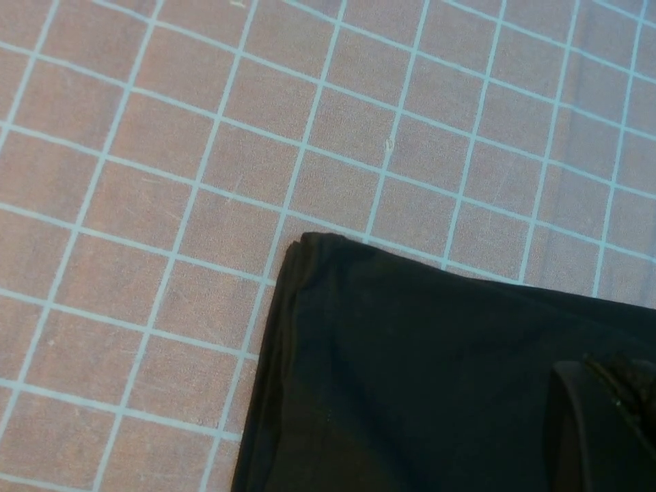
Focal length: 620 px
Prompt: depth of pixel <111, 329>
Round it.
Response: 12 inches

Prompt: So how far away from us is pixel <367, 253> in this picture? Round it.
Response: 13 inches

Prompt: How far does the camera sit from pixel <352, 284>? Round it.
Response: 13 inches

